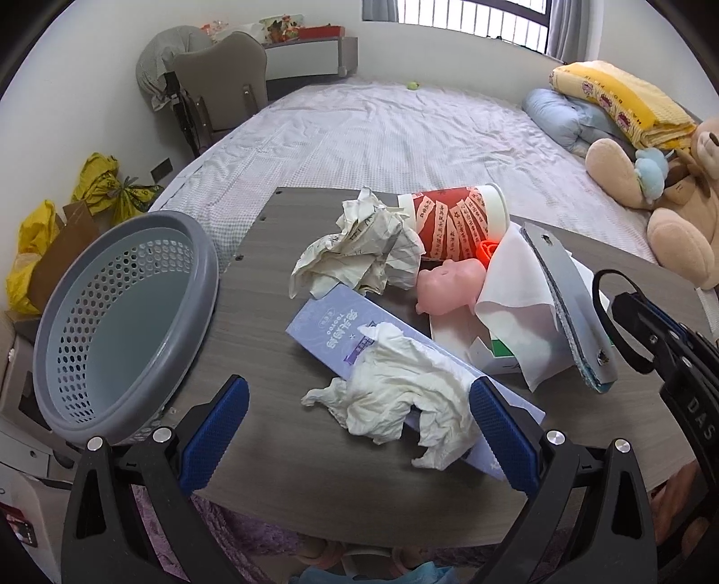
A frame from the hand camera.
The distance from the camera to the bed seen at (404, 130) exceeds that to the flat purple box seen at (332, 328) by 488 mm.
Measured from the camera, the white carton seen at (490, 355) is 151 mm away.
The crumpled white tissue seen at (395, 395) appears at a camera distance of 119 mm.
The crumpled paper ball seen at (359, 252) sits 160 mm from the camera.
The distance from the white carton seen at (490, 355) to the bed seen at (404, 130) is 696 mm.
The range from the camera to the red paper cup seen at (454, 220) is 182 mm.
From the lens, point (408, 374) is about 120 mm away.
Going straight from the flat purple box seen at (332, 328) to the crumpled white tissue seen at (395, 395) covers 53 mm.
